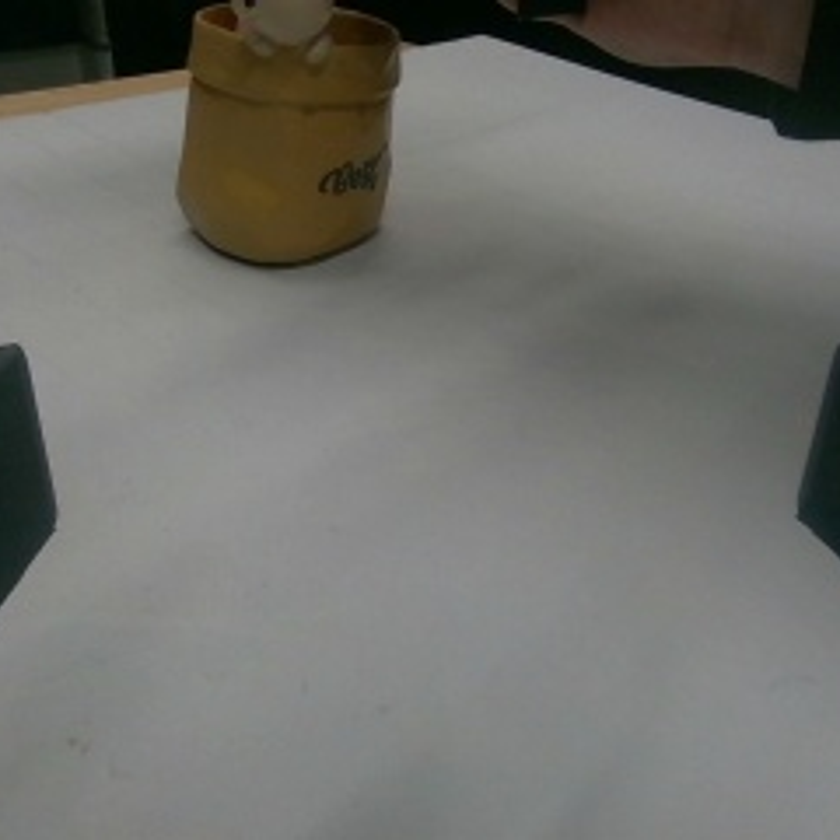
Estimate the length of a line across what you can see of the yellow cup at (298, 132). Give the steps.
Actual span ≈ 7.6 cm
Opposite edges: (186, 122), (391, 142)
Span in pixels = √((391 − 186)² + (142 − 122)²) = 206 px
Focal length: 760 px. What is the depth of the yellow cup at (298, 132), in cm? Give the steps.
Distance from the camera = focal length × actual span ÷ span in pixels = 760 × 7.6 ÷ 206 = 28.0 cm
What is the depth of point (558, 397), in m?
0.243
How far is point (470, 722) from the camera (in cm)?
14.9
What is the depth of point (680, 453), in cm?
22.7
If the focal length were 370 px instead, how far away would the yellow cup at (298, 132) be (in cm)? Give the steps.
Distance from the camera = focal length × actual span ÷ span in pixels = 370 × 7.6 ÷ 206 = 13.7 cm
